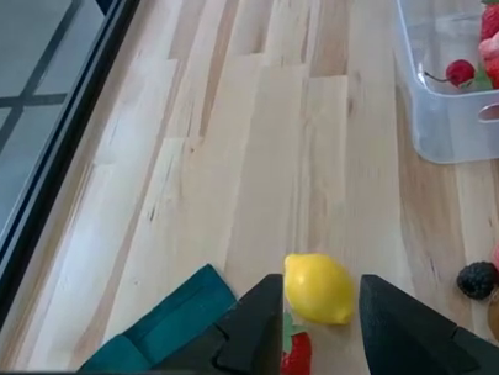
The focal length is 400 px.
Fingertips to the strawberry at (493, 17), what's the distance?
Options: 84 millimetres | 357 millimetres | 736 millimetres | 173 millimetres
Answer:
357 millimetres
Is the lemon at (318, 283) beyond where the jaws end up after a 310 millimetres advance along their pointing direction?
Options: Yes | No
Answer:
No
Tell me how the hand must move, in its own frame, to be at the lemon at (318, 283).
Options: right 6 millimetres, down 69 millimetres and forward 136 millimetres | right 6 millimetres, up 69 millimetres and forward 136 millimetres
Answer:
right 6 millimetres, down 69 millimetres and forward 136 millimetres
